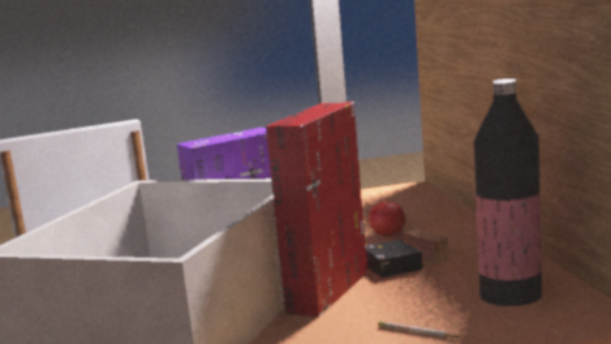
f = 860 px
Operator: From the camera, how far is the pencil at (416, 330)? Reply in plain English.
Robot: The pencil at (416, 330) sits about 1.15 m away.
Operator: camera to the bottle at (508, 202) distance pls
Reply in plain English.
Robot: That's 1.18 m.
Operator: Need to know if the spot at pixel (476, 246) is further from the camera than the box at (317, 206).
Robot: yes
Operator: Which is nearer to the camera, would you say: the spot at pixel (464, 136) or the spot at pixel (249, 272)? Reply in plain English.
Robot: The spot at pixel (249, 272), I think.
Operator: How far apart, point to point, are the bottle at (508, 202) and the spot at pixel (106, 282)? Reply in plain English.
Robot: Around 0.55 m.
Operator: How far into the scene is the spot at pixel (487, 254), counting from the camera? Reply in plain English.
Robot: Depth: 1.22 m.
